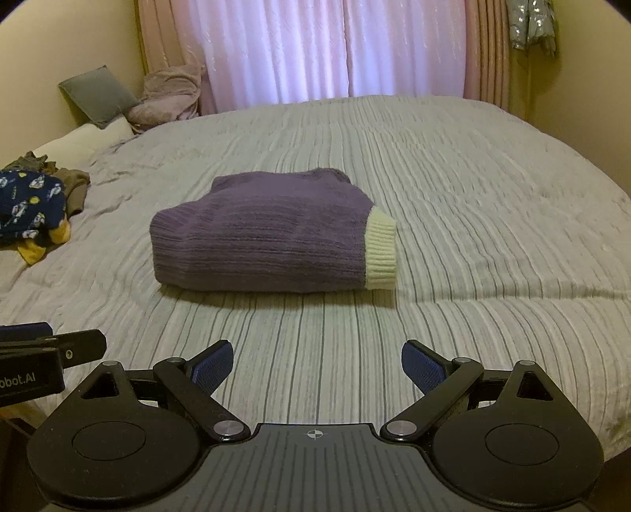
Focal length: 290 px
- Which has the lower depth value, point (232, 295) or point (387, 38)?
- point (232, 295)
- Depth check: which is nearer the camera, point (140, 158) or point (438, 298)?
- point (438, 298)
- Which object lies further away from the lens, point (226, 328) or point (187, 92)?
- point (187, 92)
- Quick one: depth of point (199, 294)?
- about 32.8 centimeters
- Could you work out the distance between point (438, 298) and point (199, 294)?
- about 27.1 centimeters
